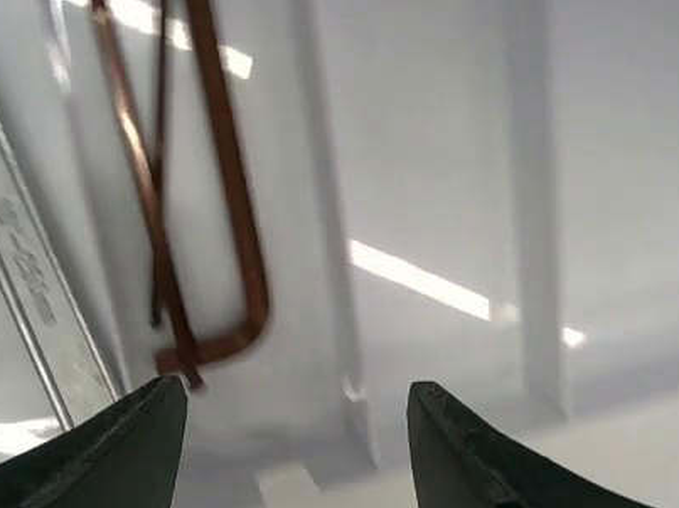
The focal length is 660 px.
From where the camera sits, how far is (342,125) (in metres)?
0.248

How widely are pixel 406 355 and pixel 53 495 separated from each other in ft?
0.662

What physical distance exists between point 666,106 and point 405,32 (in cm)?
11.7

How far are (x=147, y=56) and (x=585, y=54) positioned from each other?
16.7 centimetres

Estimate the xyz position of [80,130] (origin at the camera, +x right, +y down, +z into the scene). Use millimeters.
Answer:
(-88, -42, 226)

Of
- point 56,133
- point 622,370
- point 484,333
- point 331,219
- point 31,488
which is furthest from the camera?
point 622,370

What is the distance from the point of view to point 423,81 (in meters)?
0.253

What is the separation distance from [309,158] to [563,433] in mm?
174

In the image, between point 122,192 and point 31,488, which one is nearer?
point 31,488

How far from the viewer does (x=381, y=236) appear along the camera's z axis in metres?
0.258

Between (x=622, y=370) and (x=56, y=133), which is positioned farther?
(x=622, y=370)

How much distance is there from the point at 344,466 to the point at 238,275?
9.7cm

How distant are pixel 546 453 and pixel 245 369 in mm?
149

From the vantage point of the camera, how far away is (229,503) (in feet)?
0.868

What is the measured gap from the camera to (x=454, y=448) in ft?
0.328

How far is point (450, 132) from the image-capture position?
25.9 cm

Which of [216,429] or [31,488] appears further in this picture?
[216,429]

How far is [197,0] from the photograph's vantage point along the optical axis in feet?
0.749

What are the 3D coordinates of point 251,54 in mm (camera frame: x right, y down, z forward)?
(-31, -69, 236)

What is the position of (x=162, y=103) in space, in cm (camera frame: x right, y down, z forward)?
(-6.1, -5.2, 23.1)

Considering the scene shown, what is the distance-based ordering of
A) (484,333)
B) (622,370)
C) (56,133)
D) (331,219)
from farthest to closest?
1. (622,370)
2. (484,333)
3. (331,219)
4. (56,133)

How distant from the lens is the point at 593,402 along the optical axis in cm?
30.3

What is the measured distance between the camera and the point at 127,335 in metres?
0.239
